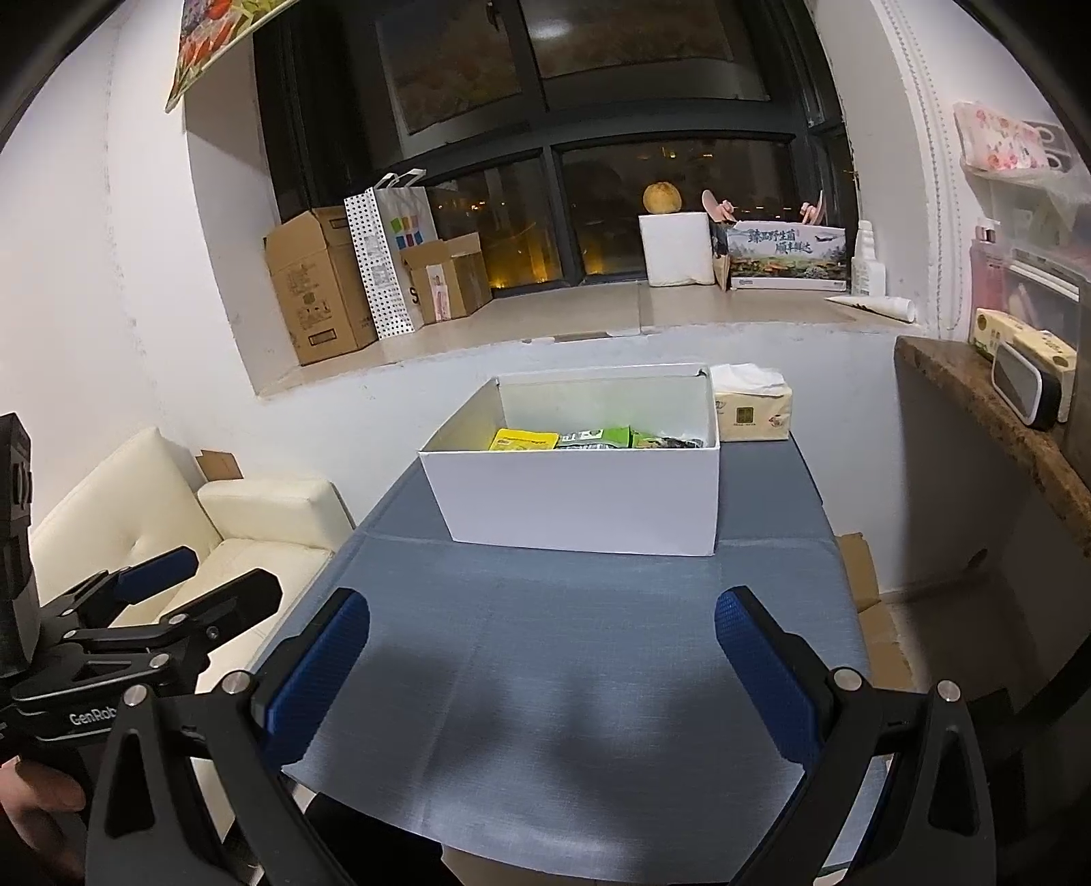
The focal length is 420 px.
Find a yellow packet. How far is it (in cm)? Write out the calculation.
Position in the image: (505, 435)
Opposite edges: (494, 439), (558, 439)
Apparent size = 558 - 494 = 64 px
Actual size ≈ 8.8 cm
Depth = focal length * actual size / apparent size = 420 * 8.8 / 64 = 57.8 cm
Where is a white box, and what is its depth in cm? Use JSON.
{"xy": [558, 499], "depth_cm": 38.2}
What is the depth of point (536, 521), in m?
0.407
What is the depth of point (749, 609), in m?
0.093
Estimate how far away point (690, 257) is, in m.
0.833
